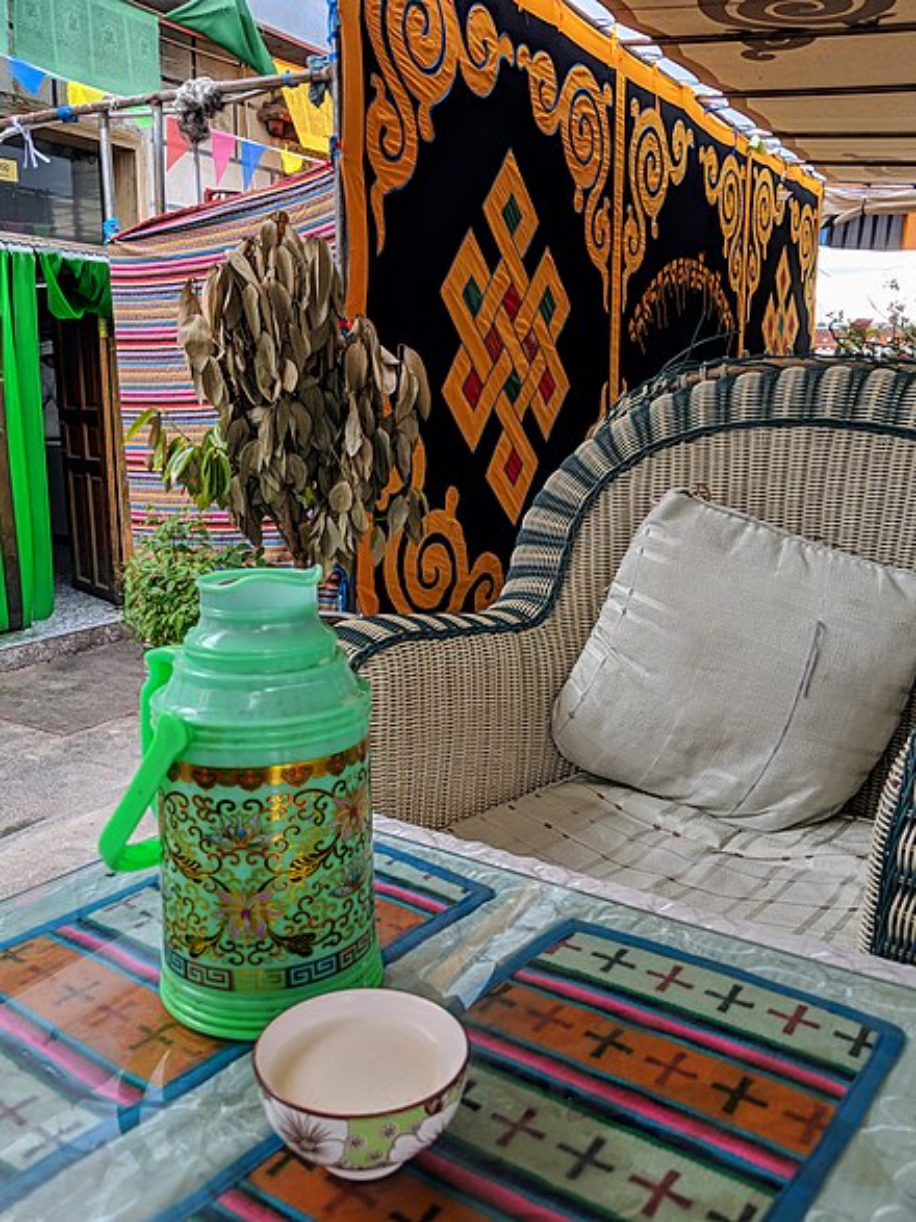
Would you say point [517, 702] lies more than 3 m from where the camera is? Return a boolean.
=> False
Figure out whether the white ceramic bowl or the seat cushion near [690, 854] is nearer the camera.
=> The white ceramic bowl.
Please report the distance between the lens and point [889, 469].
=> 1.71 m.
depth check: point [329, 400] beyond point [544, 931]? Return a boolean.
=> True
